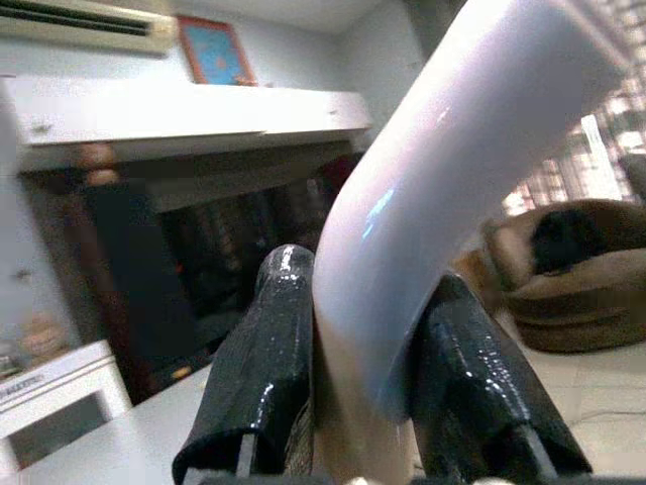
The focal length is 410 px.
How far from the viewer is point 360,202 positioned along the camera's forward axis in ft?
0.213

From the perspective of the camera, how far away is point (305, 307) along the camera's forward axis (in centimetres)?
6.8

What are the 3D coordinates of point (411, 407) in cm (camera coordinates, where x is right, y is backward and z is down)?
(1.5, -7.0, 2.9)

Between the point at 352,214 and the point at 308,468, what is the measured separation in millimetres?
39

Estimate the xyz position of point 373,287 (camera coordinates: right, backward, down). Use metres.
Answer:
(0.008, -0.064, 0.008)

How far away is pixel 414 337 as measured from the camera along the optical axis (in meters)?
0.066

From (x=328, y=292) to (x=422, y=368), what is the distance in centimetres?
1.9

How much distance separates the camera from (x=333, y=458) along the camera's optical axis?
74 mm

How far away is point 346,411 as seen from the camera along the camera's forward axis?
0.070m

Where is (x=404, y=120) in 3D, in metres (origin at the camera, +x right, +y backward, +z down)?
(0.013, -0.065, -0.019)

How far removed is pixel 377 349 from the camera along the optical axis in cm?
6.7

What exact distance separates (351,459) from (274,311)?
0.106ft

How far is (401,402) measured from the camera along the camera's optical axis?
70mm

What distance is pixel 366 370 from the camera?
6.8 cm

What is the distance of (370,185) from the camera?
0.212 feet
